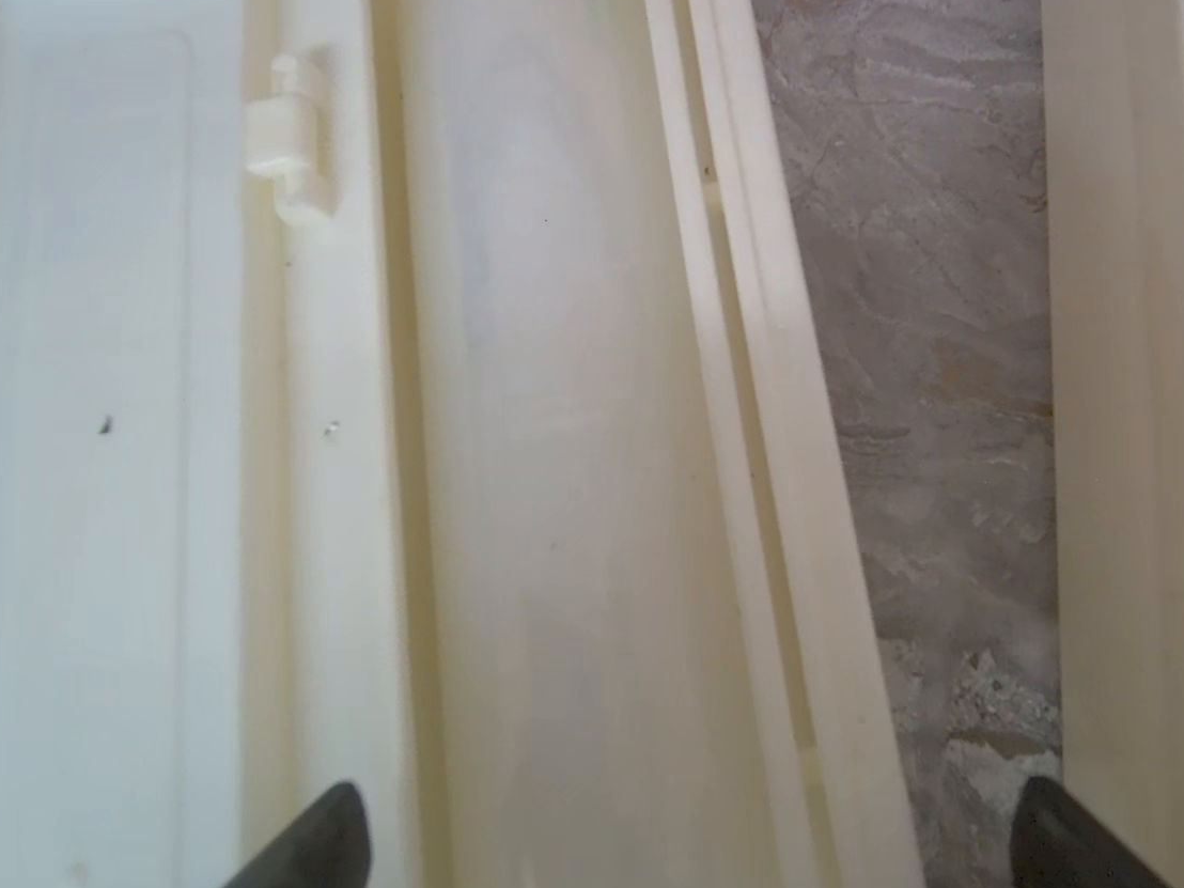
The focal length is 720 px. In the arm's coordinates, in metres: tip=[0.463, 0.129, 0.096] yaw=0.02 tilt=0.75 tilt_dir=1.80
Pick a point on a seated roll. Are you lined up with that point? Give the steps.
Seated roll: at (557, 449)
Going straight down, the gripper lands at: (713, 808)
Offset right in the picture: about -0.025 m
Offset up in the picture: about 0.050 m
Picture right, in the arm's axes = (cos(yaw), sin(yaw)) = (cos(0.02), sin(0.02)) = (1.000, 0.020)
Picture up, in the arm's axes = (-sin(yaw), cos(yaw)) = (-0.020, 1.000)
Move = offset right * picture right + offset up * picture up = -0.025 * (1.000, 0.020) + 0.050 * (-0.020, 1.000) = (-0.026, 0.050) m
Goal = tip + move = (0.463, 0.129) + (-0.026, 0.050) = (0.437, 0.179) m
Length of the move = sqrt((-0.026)^2 + 0.050^2) = 0.056 m
Lined up (within 0.02 m)? 0.056 >= 0.02, so no
